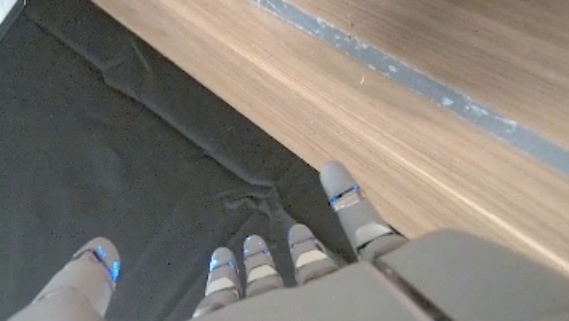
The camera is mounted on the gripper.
Let me know the depth of the spot at <263, 106>. Reply in plain English. Roughly 465 mm.
From the viewpoint of this shot, is the spot at <451, 48> under 90 mm away? Return a boolean. False
How far into the scene is the spot at <228, 186>, counting from the camera? Reply in plain English. Its depth is about 496 mm.
Camera distance of the spot at <427, 105>? Reply in plain English. I'd estimate 264 mm.
How much distance separates the camera from the spot at <423, 196>? Reply in plain English. Estimated at 368 mm.
Estimate the distance that separates the spot at <228, 186> and the spot at <510, 106>. Reply in plain English. It's about 341 mm.
What's the distance to the spot at <72, 222> from the camera position? Reply in plain English. Roughly 513 mm.
